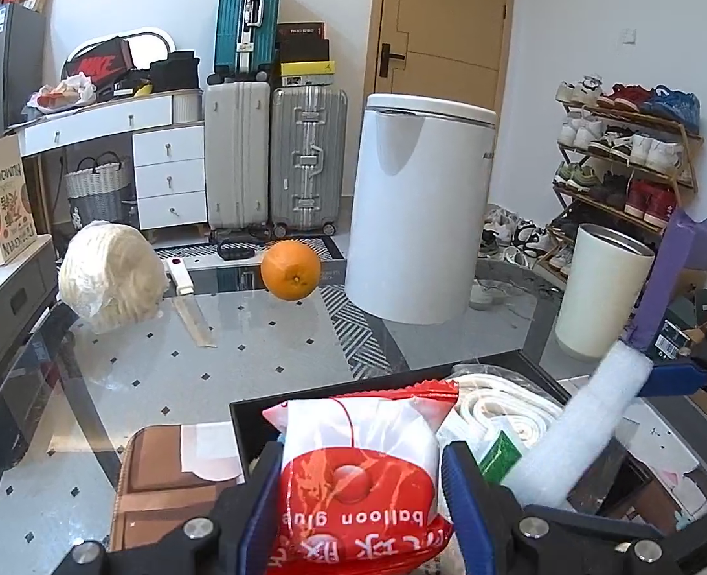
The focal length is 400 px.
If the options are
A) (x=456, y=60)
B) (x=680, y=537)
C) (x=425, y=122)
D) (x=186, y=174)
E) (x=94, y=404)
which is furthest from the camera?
(x=456, y=60)

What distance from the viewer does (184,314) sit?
389 mm

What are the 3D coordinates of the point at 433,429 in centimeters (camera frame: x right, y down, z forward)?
(2.4, 4.3, 11.4)

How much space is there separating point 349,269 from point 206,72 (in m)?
1.735

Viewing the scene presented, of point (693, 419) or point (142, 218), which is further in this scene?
point (142, 218)

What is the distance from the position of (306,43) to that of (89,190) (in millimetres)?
1257

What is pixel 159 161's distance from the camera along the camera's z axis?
5.363ft

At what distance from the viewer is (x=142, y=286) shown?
37.0 cm

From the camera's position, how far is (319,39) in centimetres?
168.5

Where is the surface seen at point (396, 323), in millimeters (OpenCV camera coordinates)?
(44, 36, 405)

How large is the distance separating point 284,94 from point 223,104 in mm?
276

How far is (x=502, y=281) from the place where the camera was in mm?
534

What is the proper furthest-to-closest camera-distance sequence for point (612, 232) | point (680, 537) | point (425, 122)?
point (612, 232) → point (425, 122) → point (680, 537)

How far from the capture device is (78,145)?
172.8 centimetres

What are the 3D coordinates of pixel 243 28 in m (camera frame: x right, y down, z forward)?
(-0.494, -1.188, 1.474)

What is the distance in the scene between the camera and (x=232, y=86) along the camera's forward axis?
1.559 m

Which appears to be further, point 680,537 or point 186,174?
point 186,174

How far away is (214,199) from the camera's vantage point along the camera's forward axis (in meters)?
1.782

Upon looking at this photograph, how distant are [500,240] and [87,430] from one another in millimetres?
2009

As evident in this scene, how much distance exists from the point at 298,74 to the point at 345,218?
0.865 metres

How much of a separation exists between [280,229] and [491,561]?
194.7 centimetres

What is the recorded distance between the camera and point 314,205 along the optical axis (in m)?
1.917
